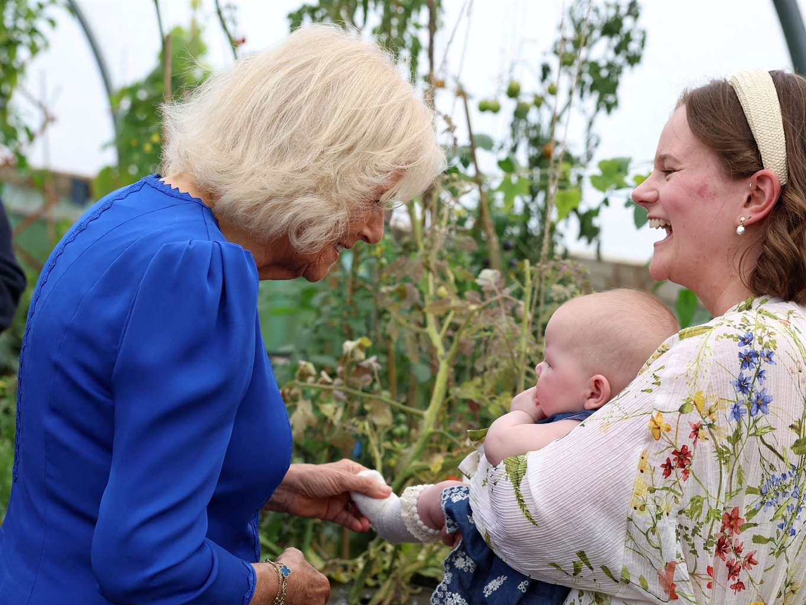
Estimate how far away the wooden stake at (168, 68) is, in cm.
298.6
